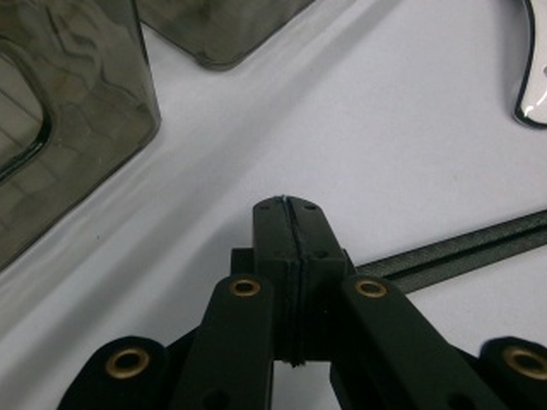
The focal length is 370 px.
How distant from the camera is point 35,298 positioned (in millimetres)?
100

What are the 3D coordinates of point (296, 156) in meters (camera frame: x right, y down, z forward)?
(0.008, -0.017, 0.131)

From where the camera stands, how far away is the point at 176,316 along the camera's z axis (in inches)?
4.07

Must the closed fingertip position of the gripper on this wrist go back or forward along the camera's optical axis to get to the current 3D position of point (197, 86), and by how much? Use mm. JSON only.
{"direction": "forward", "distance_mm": 25}

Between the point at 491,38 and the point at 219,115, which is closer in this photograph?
the point at 219,115

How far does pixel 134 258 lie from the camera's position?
0.11 metres

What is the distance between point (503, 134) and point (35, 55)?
15.5 centimetres

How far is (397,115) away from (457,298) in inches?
2.73

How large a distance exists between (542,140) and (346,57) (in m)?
0.08

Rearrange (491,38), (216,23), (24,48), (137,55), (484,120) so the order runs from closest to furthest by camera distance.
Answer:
(24,48) < (137,55) < (216,23) < (484,120) < (491,38)

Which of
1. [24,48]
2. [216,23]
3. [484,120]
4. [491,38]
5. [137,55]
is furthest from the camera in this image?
[491,38]

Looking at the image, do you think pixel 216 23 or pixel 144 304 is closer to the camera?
pixel 144 304

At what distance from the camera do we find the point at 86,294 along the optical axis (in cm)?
10.2

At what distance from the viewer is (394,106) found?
0.15m

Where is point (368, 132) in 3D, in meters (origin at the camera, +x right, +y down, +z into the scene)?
(0.035, -0.027, 0.139)

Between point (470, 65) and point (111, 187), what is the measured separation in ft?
0.50

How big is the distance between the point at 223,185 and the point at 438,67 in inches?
4.15

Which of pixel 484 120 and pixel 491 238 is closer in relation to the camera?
pixel 491 238

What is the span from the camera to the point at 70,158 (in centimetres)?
9.7

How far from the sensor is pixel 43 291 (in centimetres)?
10.1

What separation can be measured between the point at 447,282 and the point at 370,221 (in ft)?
0.10

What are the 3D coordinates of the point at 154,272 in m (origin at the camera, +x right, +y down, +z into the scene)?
(-0.035, 0.020, 0.108)

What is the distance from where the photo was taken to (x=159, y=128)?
0.423 ft

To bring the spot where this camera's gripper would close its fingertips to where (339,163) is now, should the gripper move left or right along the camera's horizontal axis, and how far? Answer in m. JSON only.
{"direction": "right", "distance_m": 0.020}

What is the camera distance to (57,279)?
4.06 inches

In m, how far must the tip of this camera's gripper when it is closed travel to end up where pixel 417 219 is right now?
0.05

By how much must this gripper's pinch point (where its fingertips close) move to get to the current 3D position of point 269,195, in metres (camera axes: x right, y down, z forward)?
(-0.004, -0.011, 0.009)
